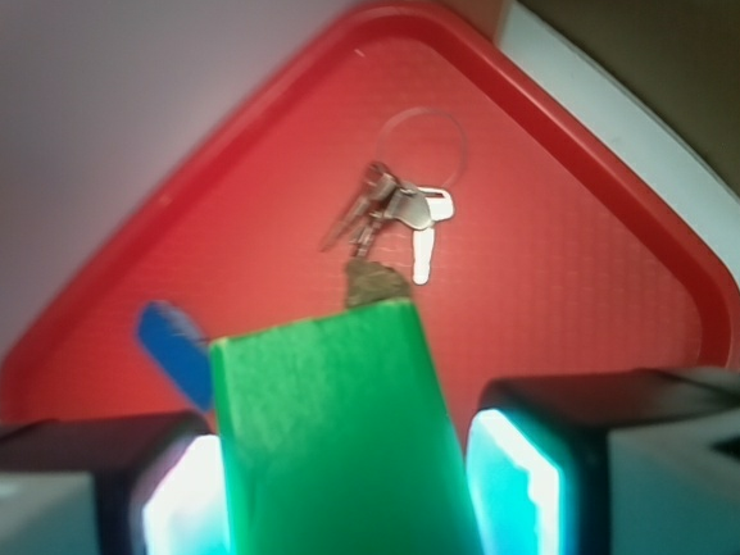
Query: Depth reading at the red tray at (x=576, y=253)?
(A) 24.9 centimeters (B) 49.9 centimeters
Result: A
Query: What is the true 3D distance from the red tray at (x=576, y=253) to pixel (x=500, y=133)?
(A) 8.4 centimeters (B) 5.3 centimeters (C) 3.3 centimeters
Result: A
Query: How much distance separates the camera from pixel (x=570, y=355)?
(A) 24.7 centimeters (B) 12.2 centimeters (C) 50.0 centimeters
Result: A
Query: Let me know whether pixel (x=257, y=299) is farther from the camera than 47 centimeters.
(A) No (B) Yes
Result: A
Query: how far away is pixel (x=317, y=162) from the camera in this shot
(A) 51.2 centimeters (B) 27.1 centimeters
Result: B
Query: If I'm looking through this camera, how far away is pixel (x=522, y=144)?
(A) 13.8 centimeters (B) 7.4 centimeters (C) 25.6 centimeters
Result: C
